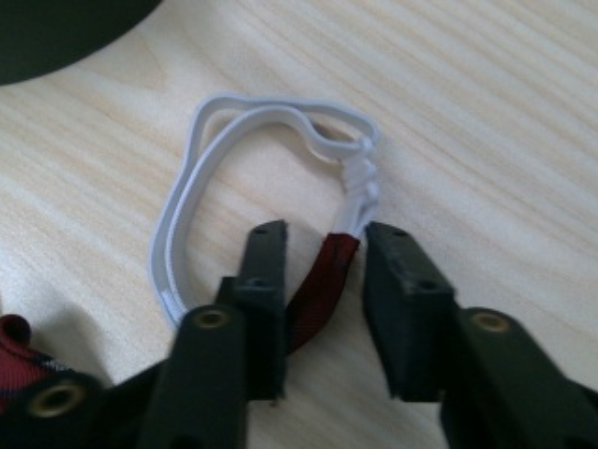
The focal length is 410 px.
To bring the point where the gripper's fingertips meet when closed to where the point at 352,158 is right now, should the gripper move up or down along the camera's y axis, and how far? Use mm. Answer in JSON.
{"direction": "up", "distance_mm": 25}

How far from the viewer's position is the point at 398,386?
74 mm

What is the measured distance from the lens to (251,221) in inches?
4.50

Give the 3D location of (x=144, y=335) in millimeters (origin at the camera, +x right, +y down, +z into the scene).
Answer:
(-41, 30, 107)

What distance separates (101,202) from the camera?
111 mm

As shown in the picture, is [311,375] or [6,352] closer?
[6,352]

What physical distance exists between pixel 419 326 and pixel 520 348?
0.015 metres

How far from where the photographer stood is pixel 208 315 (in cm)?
6.8

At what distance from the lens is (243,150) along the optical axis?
0.117 metres

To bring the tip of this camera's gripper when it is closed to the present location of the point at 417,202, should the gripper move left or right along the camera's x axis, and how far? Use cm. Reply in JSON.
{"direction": "right", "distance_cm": 2.9}

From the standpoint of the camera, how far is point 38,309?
10.6 cm

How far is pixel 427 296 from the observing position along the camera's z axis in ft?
0.227

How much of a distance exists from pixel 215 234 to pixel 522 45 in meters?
0.111

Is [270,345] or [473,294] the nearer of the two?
[270,345]

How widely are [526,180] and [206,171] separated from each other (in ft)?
0.308

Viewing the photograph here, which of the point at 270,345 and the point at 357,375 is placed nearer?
the point at 270,345

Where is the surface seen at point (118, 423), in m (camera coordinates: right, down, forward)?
(-0.027, 0.029, 0.059)

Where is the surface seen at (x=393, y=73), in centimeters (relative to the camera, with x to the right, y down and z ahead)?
(2.9, -4.6, 12.4)

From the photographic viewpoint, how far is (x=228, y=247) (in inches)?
4.43

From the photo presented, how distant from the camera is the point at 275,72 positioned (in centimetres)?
12.1

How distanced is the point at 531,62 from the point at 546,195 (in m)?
0.042

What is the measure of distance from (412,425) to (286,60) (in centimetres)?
10.9

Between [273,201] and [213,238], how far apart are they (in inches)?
0.78

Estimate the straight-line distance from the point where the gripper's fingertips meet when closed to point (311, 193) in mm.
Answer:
16

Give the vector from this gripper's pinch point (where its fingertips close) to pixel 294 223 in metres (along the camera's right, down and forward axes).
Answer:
(-0.006, -0.007, 0.003)
